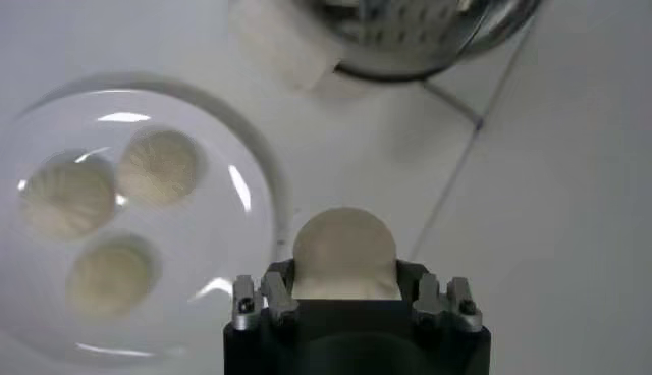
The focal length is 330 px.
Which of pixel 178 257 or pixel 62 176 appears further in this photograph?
pixel 178 257

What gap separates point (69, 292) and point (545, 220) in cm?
70.0

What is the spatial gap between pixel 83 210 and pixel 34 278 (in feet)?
0.31

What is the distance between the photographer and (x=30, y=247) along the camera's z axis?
384 millimetres

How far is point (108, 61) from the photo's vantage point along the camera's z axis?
39.5 cm

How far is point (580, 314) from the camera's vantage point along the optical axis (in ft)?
2.01

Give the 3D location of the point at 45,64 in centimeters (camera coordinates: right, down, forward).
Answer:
(-32.3, -14.1, 37.6)

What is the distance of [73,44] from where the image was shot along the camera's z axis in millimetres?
382

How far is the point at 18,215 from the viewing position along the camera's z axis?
377mm

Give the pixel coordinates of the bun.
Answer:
(344, 252)

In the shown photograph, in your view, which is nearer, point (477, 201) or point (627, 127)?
point (477, 201)

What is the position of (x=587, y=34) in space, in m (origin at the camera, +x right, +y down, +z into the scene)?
(0.402, -0.241, 0.516)

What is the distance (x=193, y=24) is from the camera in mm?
419

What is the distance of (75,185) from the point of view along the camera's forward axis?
1.278 feet

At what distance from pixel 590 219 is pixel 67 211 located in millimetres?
796

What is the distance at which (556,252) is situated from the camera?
0.57m

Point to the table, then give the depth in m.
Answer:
(464, 107), 0.553 m

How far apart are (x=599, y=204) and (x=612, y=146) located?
0.10m

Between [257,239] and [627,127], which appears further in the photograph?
[627,127]
